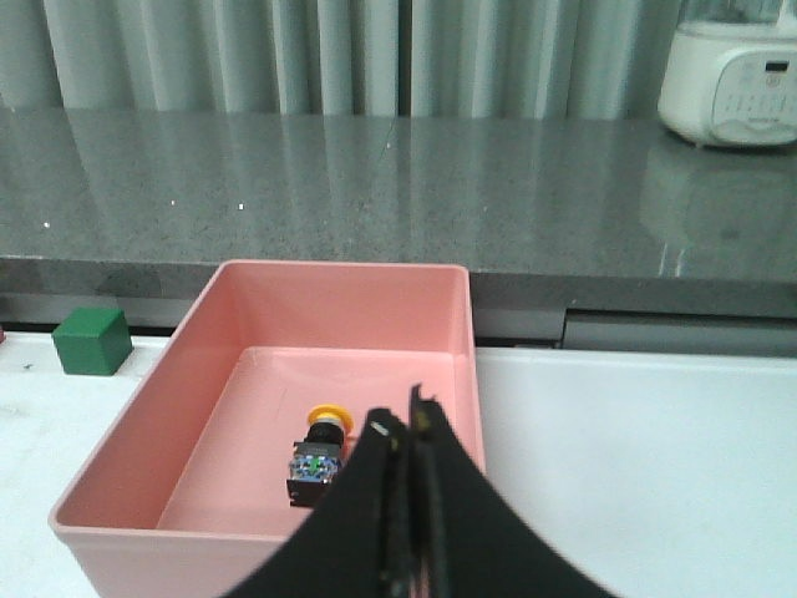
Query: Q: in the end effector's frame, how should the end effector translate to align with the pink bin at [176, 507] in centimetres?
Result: 16.7 cm left, 24.5 cm down
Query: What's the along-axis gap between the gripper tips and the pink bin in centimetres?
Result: 27.2 cm
